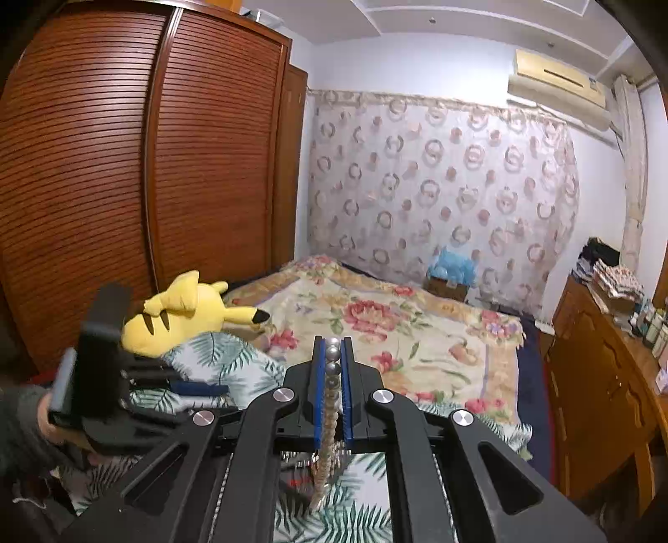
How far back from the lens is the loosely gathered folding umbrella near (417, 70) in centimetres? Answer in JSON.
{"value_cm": null}

If I'm looking through this camera, how far away is the brown slatted wardrobe near (126, 168) in centimetres? Answer in JSON.
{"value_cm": 65.6}

